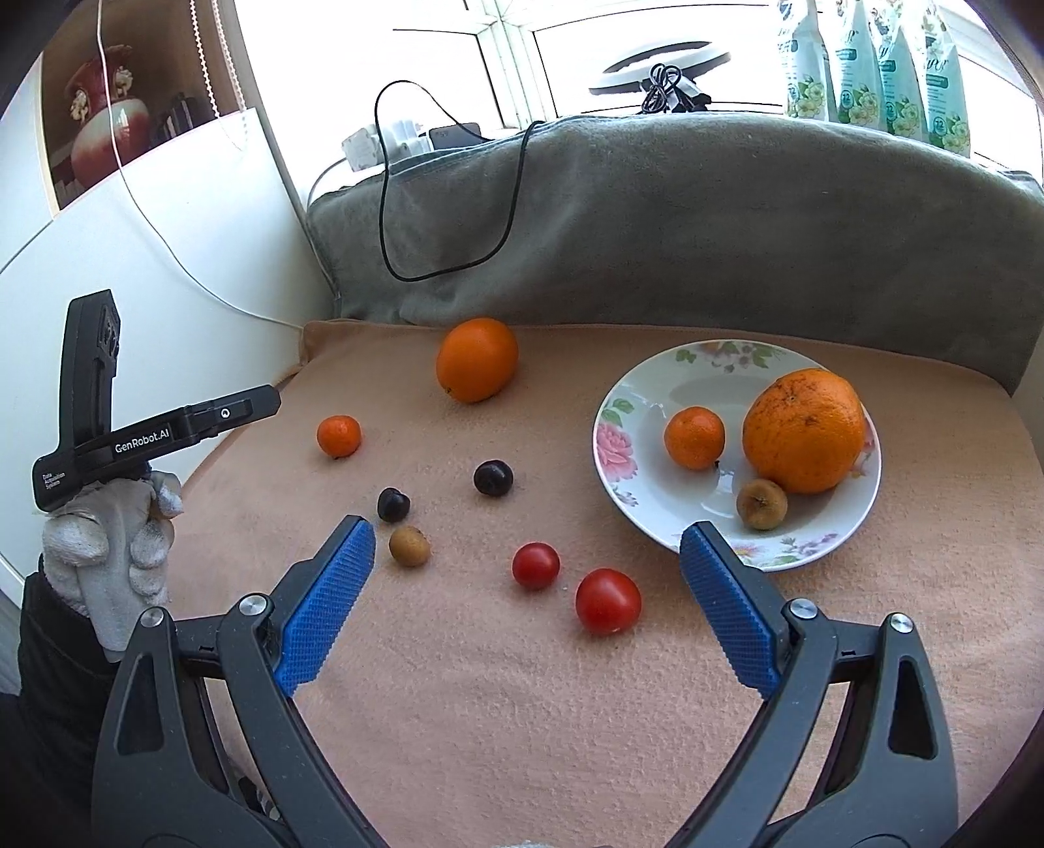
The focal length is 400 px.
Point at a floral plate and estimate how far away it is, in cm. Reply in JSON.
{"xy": [723, 375], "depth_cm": 26.1}
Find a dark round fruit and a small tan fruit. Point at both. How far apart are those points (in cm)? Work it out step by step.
Dark round fruit: pixel (494, 478), depth ≈ 25.1 cm
Small tan fruit: pixel (759, 501), depth ≈ 17.4 cm
Offset across the image ≈ 13.7 cm
Depth offset = 25.1 - 17.4 = 7.7 cm
Total distance = √(offset across the image² + depth offset²) = √(13.7² + 7.7²) = 15.7 cm
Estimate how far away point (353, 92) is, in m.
0.441
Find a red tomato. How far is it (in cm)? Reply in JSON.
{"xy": [607, 596], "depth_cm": 16.4}
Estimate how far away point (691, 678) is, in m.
0.140
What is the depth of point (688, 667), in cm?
14.4
